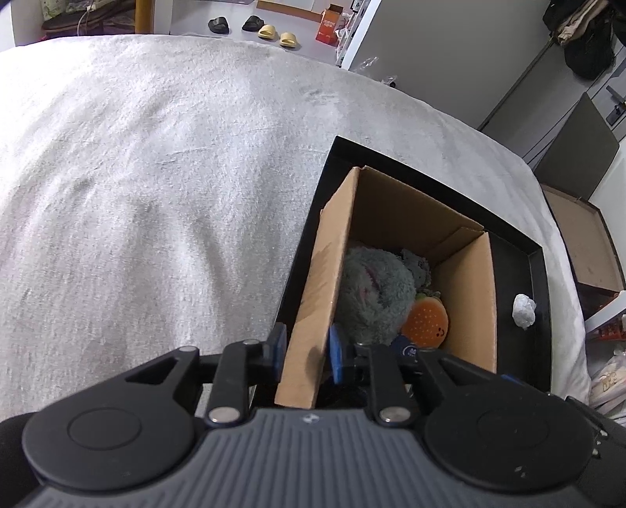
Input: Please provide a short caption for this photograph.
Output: A gripper reaches towards an open box of soft toys on a white cover.
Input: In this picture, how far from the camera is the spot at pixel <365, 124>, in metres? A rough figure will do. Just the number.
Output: 0.45
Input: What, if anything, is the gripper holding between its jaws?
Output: Nothing appears to be gripped.
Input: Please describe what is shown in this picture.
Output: A black gripper is positioned near an open cardboard box containing soft toys, which sits in a black tray on a white fabric-covered surface, with footwear visible on the floor in the background.
